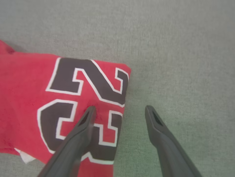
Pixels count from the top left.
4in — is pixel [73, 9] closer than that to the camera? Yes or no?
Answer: no
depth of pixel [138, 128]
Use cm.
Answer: Roughly 14.1cm.
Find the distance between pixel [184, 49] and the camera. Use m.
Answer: Pixel [184, 49] sits about 0.175m away.
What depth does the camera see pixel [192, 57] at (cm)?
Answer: That's 17.0cm.
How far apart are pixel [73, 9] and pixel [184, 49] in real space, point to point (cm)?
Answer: It comes to 18.9cm.
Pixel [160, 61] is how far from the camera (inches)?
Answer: 6.6in.
